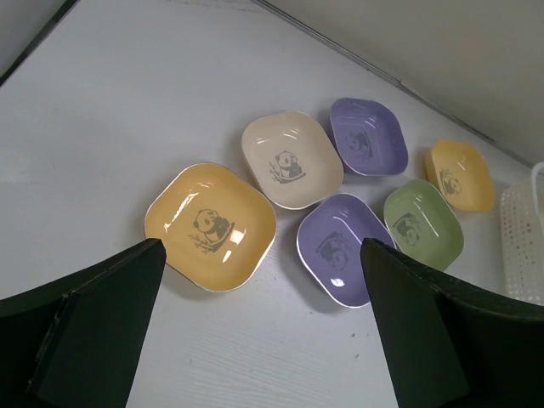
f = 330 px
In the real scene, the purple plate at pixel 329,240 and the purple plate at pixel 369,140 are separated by 20.8 centimetres, point to point.
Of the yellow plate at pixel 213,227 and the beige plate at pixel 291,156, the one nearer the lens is the yellow plate.
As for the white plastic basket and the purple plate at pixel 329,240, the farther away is the white plastic basket.
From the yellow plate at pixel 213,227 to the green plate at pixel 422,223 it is 35.6 centimetres.
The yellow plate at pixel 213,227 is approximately 14.2 centimetres in width.
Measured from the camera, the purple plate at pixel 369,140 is 57.6 centimetres away.
